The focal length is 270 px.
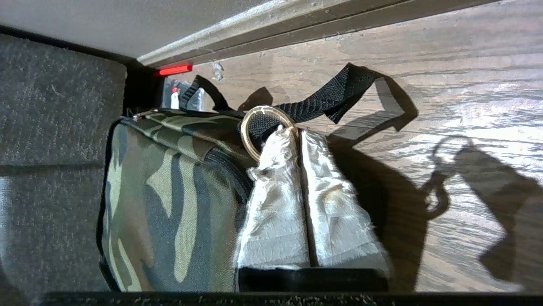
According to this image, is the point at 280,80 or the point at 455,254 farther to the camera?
the point at 280,80

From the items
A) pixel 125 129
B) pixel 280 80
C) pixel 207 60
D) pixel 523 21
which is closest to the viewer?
pixel 523 21

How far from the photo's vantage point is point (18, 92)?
51.9 centimetres

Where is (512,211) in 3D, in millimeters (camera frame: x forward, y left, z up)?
(185, -162, -39)

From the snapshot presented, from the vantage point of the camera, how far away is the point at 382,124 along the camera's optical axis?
0.850 feet

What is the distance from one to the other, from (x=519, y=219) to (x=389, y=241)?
0.323ft

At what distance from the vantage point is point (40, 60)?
53.4cm

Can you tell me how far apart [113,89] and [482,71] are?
67.3 cm

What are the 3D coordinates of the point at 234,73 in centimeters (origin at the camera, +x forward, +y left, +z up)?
(46.5, 6.8, 13.8)

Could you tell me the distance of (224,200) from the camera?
0.492 feet

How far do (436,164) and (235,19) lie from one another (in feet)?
0.872

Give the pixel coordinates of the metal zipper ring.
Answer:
[247,142]

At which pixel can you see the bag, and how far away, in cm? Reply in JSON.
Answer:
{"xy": [170, 199], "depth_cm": 20.0}

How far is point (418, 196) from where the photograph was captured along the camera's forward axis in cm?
23.4

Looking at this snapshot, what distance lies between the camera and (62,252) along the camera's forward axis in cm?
63.2

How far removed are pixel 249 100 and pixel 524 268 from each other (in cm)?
36.0

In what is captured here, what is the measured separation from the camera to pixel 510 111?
187mm

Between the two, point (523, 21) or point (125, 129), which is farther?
point (125, 129)

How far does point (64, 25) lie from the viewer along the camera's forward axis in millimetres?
434
